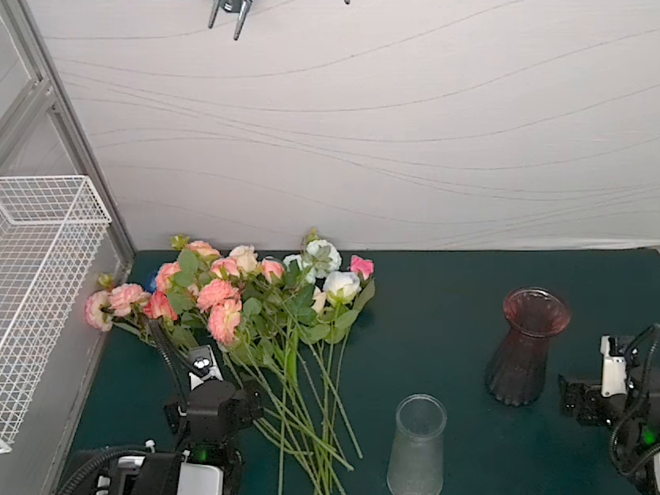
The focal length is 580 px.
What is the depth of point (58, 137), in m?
1.02
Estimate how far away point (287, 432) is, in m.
0.94
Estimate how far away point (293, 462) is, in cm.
93.0
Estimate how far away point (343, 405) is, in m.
0.99
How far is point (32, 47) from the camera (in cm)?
90.5
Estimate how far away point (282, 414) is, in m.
0.96
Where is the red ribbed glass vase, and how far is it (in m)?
(519, 380), 0.950 m
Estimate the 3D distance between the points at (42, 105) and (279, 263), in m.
0.47
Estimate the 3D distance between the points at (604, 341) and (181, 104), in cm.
81.3
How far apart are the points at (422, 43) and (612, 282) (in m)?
0.63
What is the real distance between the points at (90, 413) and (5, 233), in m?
0.35
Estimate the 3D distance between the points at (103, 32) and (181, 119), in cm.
17.5
